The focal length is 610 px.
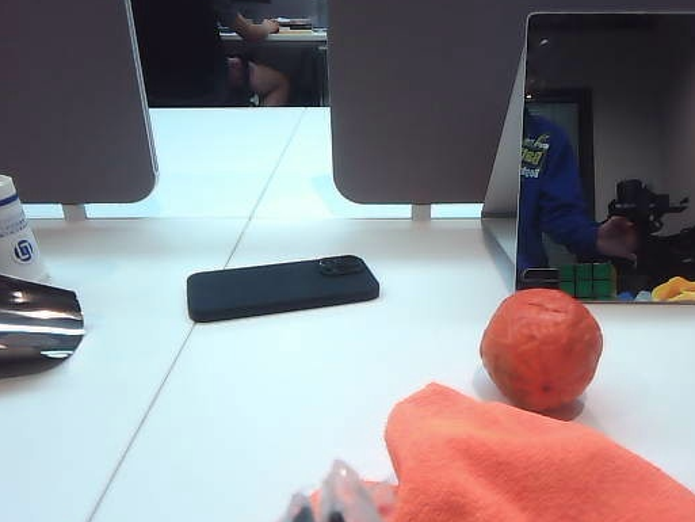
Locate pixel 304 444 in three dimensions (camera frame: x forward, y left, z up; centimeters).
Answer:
(36.1, 2.6, -10.8)

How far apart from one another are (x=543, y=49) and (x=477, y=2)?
6.26 inches

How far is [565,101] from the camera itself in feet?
1.619

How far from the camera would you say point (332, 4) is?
622 mm

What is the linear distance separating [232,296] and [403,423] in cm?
27.4

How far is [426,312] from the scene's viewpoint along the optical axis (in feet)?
1.667

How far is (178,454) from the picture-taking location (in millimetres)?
355

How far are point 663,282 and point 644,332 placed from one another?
66 mm

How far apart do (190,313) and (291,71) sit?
320.8cm

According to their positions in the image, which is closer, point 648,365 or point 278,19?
point 648,365

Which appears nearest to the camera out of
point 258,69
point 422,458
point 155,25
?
point 422,458

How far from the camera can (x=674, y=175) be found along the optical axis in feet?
1.632

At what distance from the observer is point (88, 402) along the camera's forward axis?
1.335 feet

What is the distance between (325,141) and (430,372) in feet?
2.399

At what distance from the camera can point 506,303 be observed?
385mm

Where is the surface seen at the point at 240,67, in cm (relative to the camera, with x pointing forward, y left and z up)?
(336.0, 56.6, 102.8)

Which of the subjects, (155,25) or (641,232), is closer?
(641,232)

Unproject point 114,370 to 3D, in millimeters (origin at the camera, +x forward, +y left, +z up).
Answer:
(439, 163, -77)

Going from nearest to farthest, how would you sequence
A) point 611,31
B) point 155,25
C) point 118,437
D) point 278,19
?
point 118,437 < point 611,31 < point 155,25 < point 278,19

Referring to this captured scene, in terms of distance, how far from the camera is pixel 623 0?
61.2 cm

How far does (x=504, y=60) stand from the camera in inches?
25.09

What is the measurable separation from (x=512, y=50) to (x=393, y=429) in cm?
48.1

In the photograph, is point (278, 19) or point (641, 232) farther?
point (278, 19)
